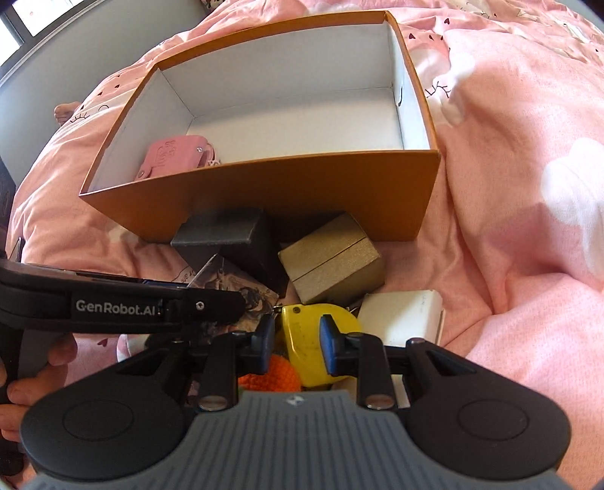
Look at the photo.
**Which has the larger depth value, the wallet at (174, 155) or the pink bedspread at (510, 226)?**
The farther one is the wallet.

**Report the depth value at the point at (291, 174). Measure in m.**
Its depth is about 0.166 m.

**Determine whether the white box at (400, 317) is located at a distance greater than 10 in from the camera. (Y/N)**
N

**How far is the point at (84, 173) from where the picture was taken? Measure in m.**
It's 0.265 m away.

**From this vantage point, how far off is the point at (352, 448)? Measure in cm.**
I'd say 4.2 cm.

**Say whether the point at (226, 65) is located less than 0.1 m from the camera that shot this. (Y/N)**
N

